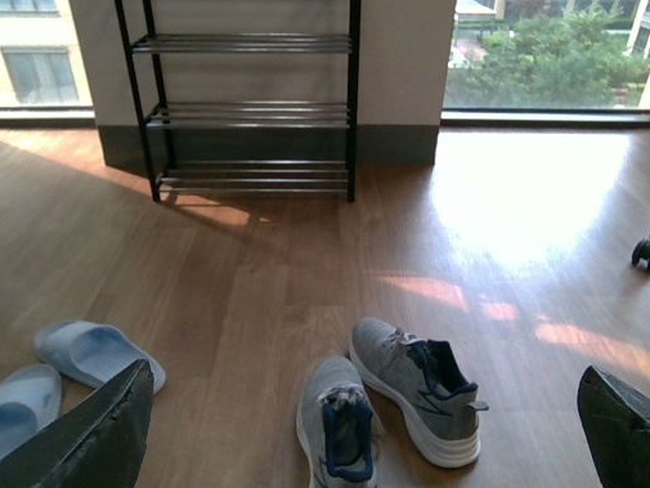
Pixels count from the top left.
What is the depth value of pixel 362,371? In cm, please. 74.1 centimetres
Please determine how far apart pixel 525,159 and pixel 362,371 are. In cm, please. 106.3 centimetres
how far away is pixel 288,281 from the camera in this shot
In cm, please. 98.3 centimetres
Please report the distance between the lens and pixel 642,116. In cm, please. 177.6 centimetres
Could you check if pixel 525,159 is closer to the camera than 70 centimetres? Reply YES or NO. NO
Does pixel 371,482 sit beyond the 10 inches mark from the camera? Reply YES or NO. YES
